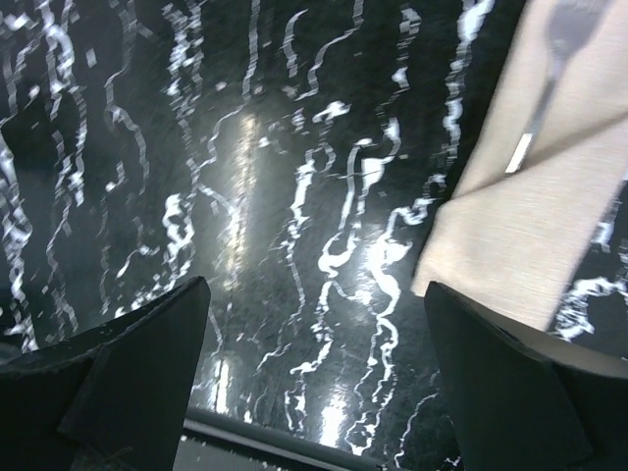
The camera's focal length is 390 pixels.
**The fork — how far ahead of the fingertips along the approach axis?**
5.6 inches.

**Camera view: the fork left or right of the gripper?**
Right.

